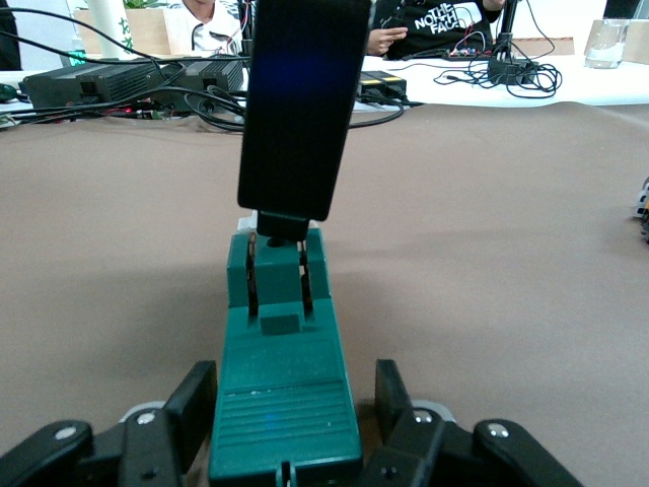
Which one is closer up, the point at column 571, row 193 or the point at column 275, row 42?
Answer: the point at column 275, row 42
what is distance between the point at column 157, row 392 and the point at column 278, row 381
Answer in centimetres. Roughly is fine. Write numbers in words.
Answer: seven centimetres
Tell me which of the point at column 279, row 411 and the point at column 457, row 229 is more distant from the lens.
Answer: the point at column 457, row 229
For my depth test, please say which of the point at column 278, row 381 and the point at column 157, row 392 is the farther object.
Answer: the point at column 157, row 392
How far from the camera would you say the point at column 65, row 233 is, in centimetres? Roughly is fine. Write numbers in words.
Answer: twenty-eight centimetres
How far do you reckon the point at column 279, row 411 is from the point at column 65, row 233, in centimetres? Roughly is fine. Write numbers in words.
Answer: twenty-four centimetres
